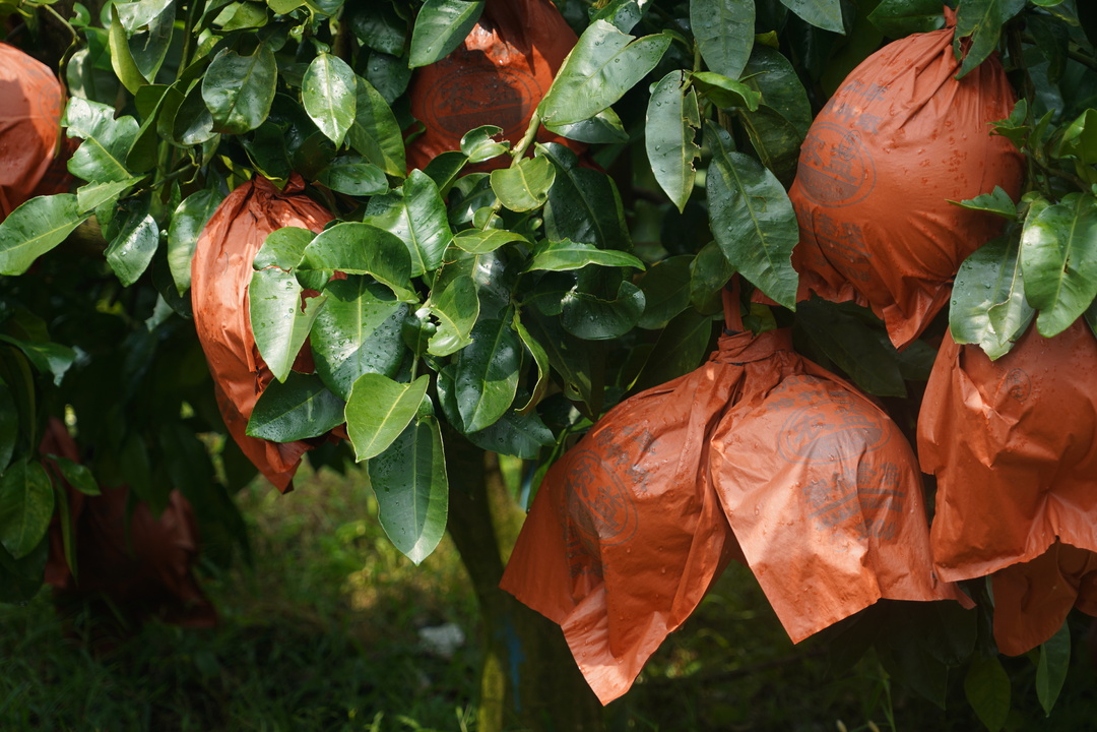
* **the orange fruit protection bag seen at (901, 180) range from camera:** 1102 mm
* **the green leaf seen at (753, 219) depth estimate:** 1147 mm
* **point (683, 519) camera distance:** 1173 mm
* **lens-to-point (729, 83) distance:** 1100 mm
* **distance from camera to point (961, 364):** 1106 mm
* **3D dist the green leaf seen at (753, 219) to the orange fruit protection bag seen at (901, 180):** 113 mm
